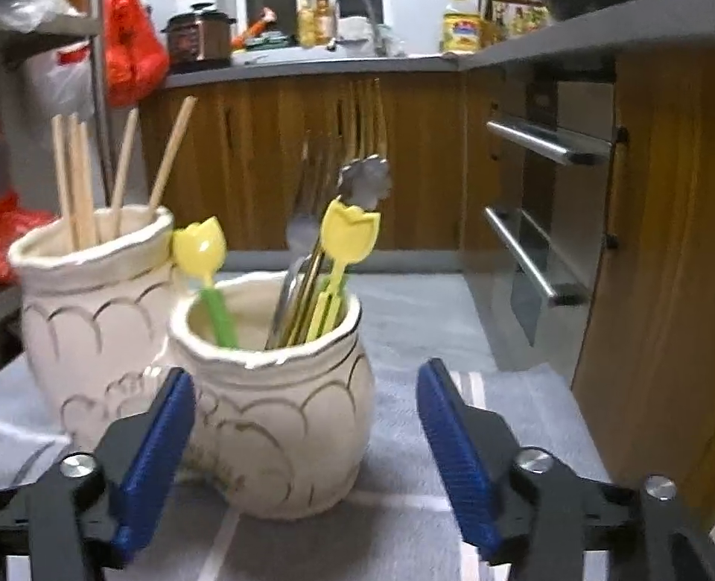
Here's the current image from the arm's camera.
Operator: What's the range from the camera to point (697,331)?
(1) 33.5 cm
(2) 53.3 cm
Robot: (1) 33.5 cm
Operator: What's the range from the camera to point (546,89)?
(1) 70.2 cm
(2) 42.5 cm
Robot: (1) 70.2 cm
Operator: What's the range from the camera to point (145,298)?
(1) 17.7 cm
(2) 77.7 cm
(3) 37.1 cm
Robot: (1) 17.7 cm
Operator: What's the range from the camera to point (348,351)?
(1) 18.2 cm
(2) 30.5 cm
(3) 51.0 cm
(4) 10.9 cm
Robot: (1) 18.2 cm
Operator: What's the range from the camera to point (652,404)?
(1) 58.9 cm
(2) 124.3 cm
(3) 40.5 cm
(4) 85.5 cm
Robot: (3) 40.5 cm
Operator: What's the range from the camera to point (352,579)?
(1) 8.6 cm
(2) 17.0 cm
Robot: (2) 17.0 cm
